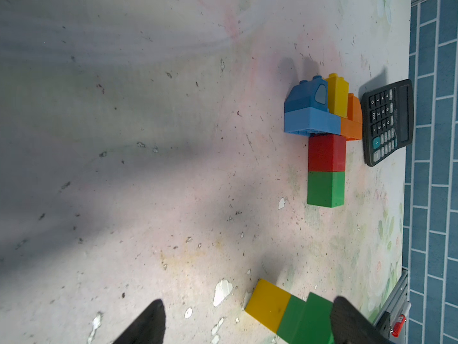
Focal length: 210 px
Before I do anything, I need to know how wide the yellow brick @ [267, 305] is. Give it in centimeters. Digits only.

3.5

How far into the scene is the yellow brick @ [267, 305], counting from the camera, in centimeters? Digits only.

19.1

